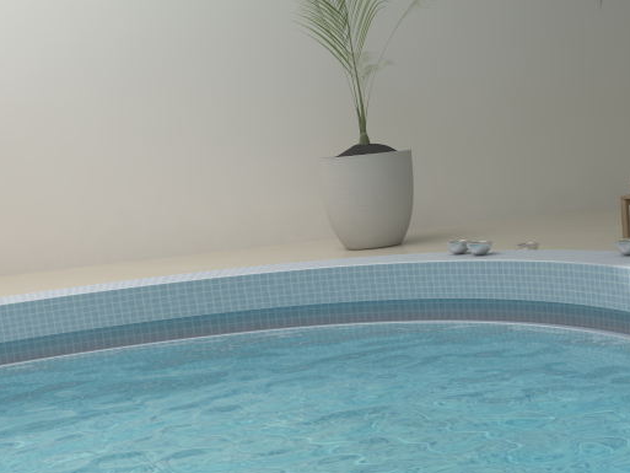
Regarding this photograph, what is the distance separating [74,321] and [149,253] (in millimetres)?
2445

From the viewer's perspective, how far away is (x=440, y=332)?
5.53 meters

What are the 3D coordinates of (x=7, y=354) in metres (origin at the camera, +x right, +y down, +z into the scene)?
(-1.67, 0.65, 6.12)

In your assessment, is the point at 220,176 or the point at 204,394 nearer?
the point at 204,394

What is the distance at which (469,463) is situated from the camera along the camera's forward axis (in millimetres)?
3299

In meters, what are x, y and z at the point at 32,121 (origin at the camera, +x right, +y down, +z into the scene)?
(-2.08, -0.84, 8.42)

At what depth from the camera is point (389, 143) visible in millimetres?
8535

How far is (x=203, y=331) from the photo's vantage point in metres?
6.28

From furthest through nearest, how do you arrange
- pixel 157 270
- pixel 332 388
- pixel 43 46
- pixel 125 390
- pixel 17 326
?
pixel 43 46 → pixel 157 270 → pixel 17 326 → pixel 125 390 → pixel 332 388

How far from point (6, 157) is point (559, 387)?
18.1ft

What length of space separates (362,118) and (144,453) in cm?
410

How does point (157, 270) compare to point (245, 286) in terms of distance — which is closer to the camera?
point (245, 286)

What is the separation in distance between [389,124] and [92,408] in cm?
439

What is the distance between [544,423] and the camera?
3640mm

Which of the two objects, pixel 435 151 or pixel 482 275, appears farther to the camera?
pixel 435 151

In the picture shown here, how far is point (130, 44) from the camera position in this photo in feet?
27.6

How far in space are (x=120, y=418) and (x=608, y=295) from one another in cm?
222

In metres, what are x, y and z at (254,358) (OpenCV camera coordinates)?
(-0.30, 0.60, 5.43)

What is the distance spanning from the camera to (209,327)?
6.28 m

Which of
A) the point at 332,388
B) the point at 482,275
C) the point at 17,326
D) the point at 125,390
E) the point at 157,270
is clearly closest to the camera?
the point at 332,388

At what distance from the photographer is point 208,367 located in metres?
5.32

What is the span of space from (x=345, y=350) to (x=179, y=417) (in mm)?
1190

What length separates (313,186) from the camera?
854 cm
